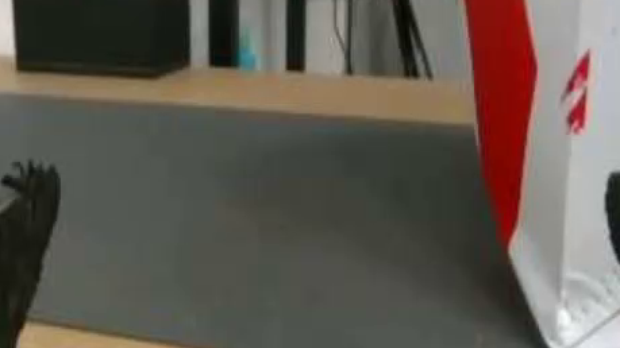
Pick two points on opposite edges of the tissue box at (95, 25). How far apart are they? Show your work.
Physical size ≈ 22.5 cm
Edges: (14, 25), (188, 25)
Size in pixels = 188 - 14 = 174 px
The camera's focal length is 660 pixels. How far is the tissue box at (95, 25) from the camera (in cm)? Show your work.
Depth = focal length · physical size / size in pixels = 660 · 22.5 / 174 = 85.3 cm
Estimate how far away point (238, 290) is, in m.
0.327
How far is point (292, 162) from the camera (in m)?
0.509
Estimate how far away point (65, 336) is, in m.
0.292
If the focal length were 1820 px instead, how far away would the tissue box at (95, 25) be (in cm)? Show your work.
Depth = focal length · physical size / size in pixels = 1820 · 22.5 / 174 = 235.3 cm
